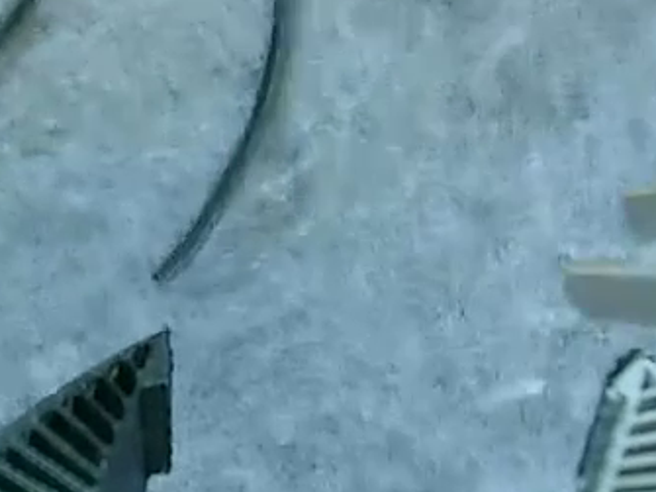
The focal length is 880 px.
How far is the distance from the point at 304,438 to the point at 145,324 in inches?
1.70

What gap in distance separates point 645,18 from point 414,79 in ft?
0.171

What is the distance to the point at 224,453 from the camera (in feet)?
0.611

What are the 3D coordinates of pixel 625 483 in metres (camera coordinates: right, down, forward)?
(0.031, 0.025, 0.100)

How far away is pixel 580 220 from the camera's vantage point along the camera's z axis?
0.645ft

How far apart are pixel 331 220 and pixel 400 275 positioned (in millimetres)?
20

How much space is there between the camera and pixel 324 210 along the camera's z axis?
0.201 metres

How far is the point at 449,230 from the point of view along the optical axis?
7.79 inches

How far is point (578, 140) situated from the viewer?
202 millimetres

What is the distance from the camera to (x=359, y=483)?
183 millimetres

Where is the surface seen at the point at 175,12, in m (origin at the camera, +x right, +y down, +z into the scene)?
(-0.038, -0.058, 0.218)

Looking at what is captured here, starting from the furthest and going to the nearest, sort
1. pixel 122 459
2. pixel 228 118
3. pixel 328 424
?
pixel 228 118 → pixel 328 424 → pixel 122 459

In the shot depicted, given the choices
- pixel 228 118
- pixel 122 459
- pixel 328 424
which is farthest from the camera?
pixel 228 118

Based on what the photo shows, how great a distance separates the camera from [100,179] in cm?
20.6

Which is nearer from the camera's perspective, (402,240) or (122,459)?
(122,459)

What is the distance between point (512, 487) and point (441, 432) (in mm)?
17

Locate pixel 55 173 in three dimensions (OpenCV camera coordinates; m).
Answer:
(-0.065, -0.018, 0.207)

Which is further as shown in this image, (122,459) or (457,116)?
(457,116)

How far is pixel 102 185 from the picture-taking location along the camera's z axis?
0.205 m

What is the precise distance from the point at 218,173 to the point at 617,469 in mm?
124

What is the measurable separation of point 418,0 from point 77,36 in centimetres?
8.4

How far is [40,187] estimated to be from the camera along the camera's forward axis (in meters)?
0.206

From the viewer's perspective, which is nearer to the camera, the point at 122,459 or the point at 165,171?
the point at 122,459
